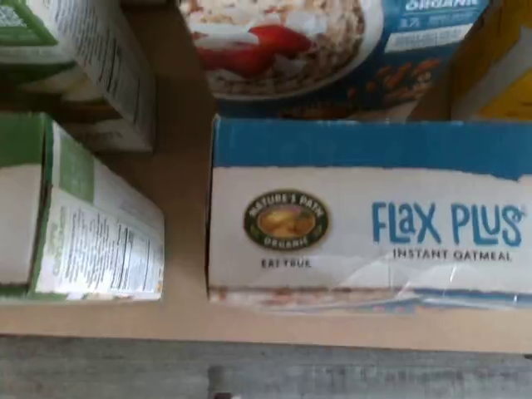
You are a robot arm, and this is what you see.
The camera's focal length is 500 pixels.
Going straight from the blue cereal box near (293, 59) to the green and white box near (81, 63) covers 0.103 metres.
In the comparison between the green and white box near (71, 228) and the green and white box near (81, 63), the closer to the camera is the green and white box near (71, 228).
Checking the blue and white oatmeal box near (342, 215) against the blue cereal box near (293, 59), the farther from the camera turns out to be the blue cereal box.
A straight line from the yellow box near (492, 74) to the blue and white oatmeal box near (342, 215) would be 0.206 metres long.
